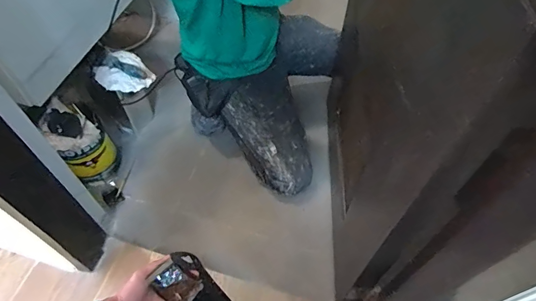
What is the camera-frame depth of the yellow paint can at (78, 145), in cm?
112.1
